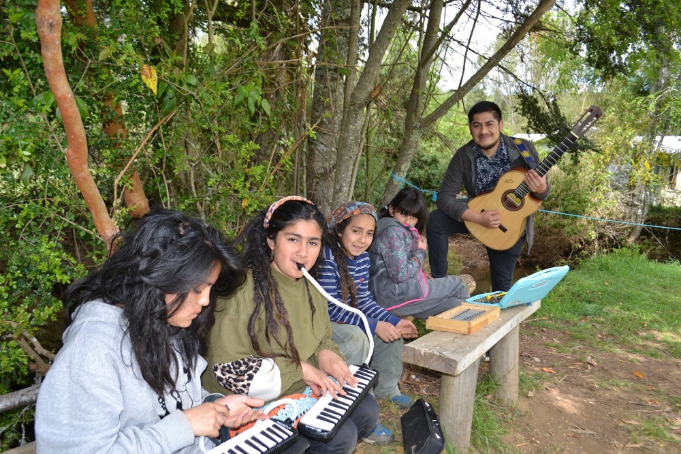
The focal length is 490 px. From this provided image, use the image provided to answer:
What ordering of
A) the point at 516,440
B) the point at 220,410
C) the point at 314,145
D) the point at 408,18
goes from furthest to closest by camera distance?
1. the point at 408,18
2. the point at 314,145
3. the point at 516,440
4. the point at 220,410

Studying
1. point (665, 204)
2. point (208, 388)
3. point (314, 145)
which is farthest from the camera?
point (665, 204)

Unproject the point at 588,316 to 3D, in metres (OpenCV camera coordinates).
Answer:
(2.60, 0.94, 5.11)

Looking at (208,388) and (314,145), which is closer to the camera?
(208,388)

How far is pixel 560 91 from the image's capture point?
7508 millimetres

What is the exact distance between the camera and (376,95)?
11.7ft

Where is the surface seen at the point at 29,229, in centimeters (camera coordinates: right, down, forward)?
(-141, 1, 220)

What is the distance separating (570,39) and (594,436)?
4.49m

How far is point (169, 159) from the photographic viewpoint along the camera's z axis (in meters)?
2.90

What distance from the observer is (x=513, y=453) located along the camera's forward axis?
8.46ft

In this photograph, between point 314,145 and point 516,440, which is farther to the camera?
point 314,145

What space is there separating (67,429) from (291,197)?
1.24 m

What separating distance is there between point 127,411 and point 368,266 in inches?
68.2

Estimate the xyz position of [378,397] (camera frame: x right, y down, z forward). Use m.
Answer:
(0.23, 1.05, 2.99)

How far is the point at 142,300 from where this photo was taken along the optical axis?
1425 millimetres

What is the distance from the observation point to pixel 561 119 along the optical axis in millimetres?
4879

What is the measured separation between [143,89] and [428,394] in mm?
2538

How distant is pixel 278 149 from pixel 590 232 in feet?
22.8

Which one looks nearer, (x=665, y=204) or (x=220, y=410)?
(x=220, y=410)

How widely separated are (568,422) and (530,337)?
61.1 inches

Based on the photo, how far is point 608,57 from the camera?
4.91 meters

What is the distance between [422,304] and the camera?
3.15m

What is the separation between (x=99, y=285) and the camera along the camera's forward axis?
4.84 feet
